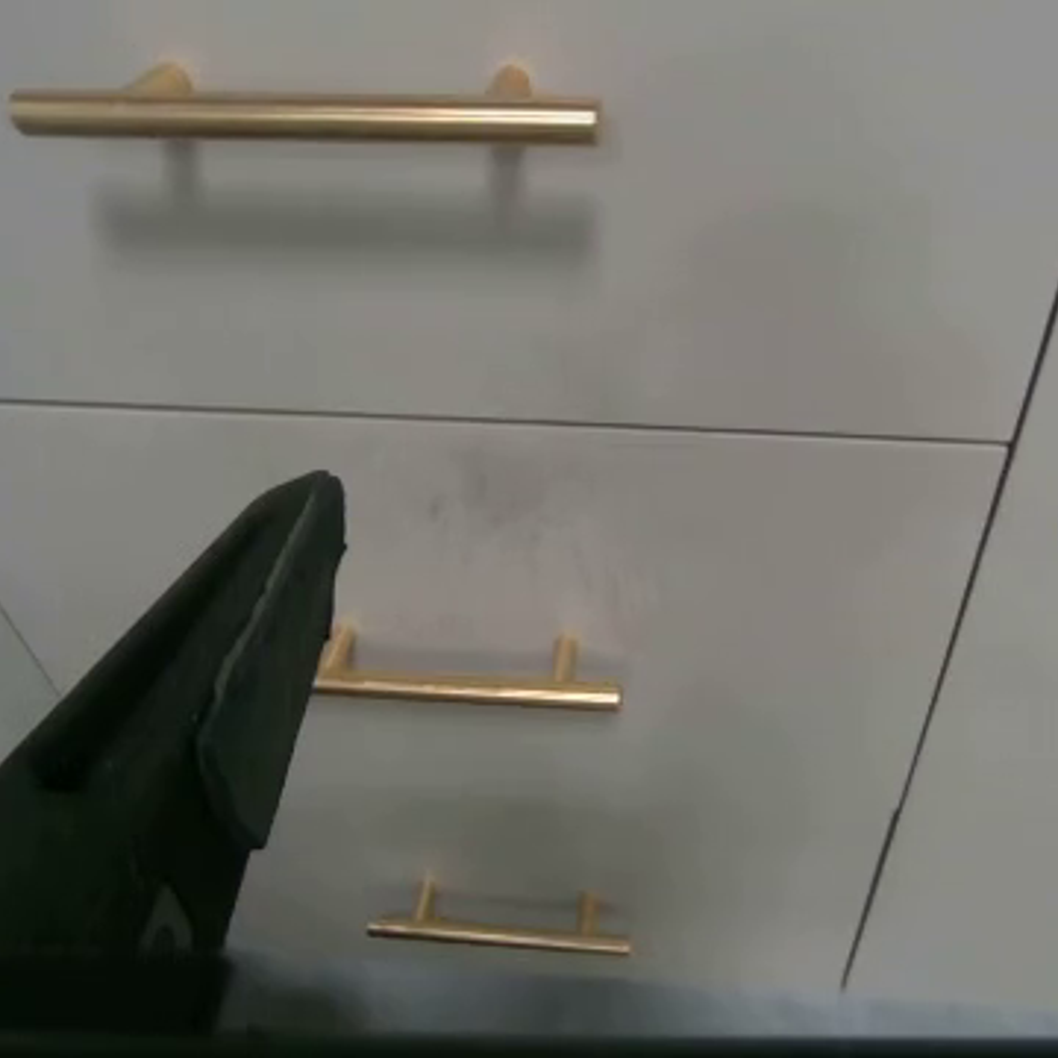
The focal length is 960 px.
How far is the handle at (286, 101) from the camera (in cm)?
21.0
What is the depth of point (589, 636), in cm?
35.7
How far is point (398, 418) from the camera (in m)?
0.293
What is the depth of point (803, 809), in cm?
43.3
